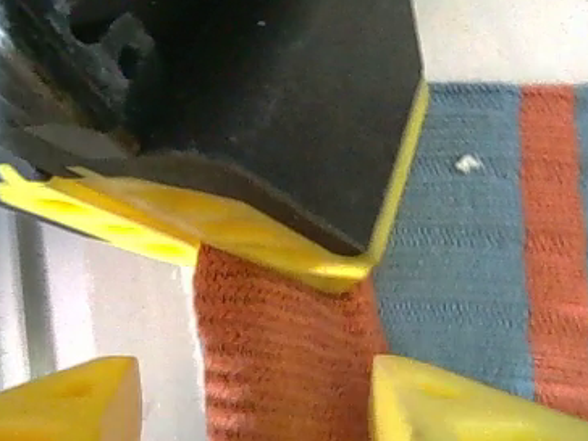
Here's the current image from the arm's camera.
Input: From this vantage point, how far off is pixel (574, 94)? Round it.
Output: 5 inches.
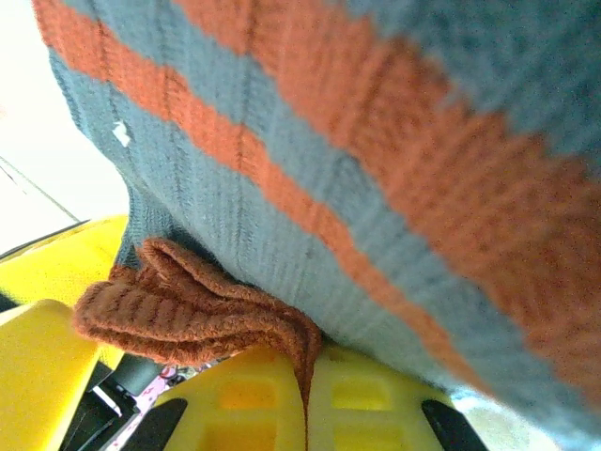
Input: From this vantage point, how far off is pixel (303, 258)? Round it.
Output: 3 inches.
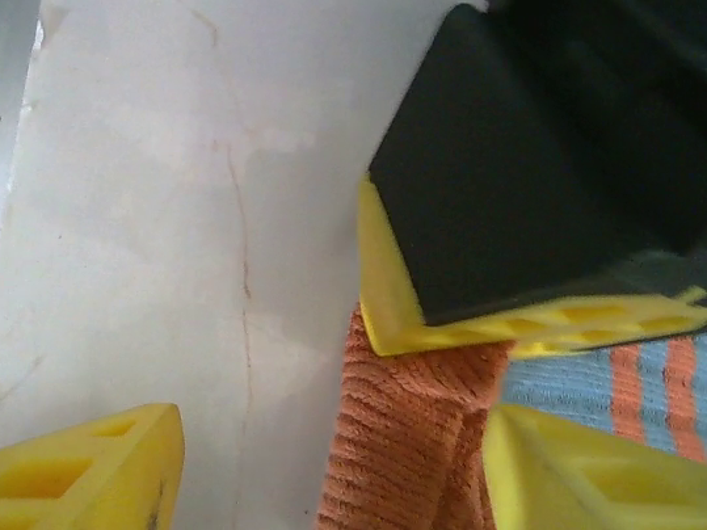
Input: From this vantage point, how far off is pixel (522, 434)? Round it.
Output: 3 inches.
